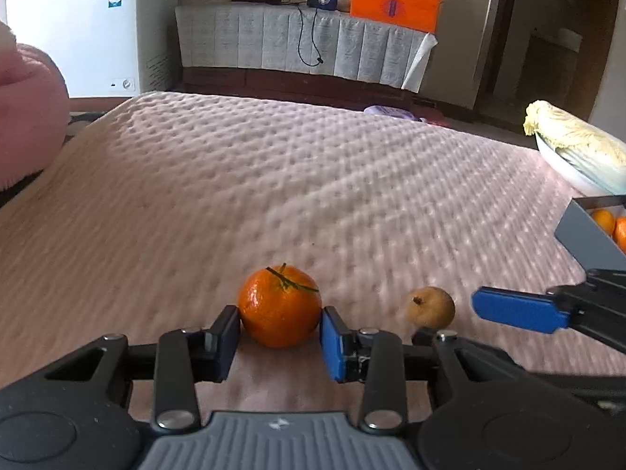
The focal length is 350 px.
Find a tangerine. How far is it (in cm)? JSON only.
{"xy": [280, 299], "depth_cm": 14.6}
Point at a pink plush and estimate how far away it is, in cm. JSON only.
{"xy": [2, 99], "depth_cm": 18.2}
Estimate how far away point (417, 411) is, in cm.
13.6
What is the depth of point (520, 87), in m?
2.679
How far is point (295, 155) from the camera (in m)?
0.312
